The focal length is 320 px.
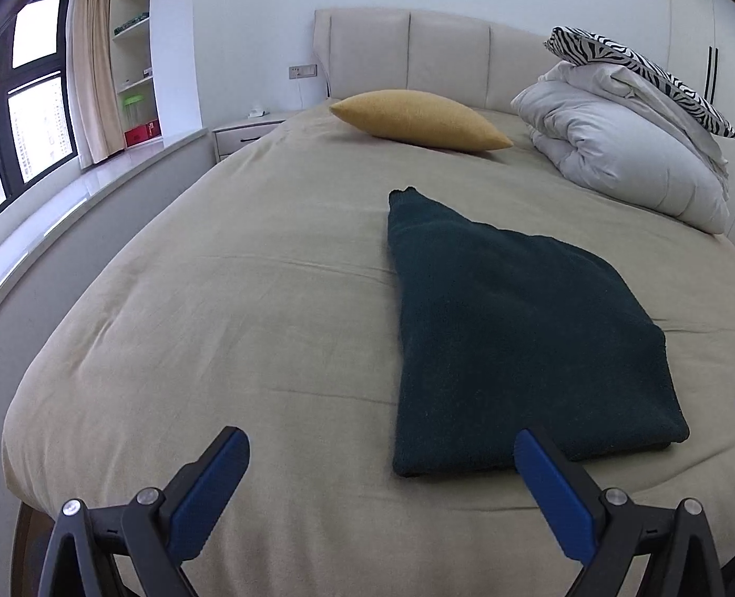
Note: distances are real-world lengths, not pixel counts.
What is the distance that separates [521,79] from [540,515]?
187.4 cm

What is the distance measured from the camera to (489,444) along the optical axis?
0.468ft

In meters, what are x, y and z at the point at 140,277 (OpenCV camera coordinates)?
(-0.239, -0.028, 0.278)

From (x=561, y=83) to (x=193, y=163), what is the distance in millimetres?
1474

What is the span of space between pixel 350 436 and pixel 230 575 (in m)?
0.102

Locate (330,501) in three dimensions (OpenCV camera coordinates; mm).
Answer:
(-19, 99, 135)

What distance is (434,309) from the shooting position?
18.7 centimetres

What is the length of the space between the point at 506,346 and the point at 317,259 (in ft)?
0.596

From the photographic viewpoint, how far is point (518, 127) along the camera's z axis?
114.4 cm

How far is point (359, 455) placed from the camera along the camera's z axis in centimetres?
15.5

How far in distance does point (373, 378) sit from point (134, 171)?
4.167 feet

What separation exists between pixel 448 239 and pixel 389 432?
0.485 feet

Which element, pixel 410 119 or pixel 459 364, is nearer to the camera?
pixel 459 364

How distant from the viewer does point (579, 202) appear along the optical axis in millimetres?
481

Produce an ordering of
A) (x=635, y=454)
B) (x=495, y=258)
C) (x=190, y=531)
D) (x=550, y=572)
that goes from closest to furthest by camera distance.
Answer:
1. (x=190, y=531)
2. (x=550, y=572)
3. (x=635, y=454)
4. (x=495, y=258)

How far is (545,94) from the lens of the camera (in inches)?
24.98

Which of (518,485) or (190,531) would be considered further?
(518,485)

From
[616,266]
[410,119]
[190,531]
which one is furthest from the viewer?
[410,119]

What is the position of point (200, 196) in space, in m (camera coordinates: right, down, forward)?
(-0.260, -0.163, 0.437)

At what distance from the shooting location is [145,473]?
0.134 meters

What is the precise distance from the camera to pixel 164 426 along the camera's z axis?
159 mm

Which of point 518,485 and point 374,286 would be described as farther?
point 374,286

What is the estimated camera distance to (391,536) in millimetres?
122
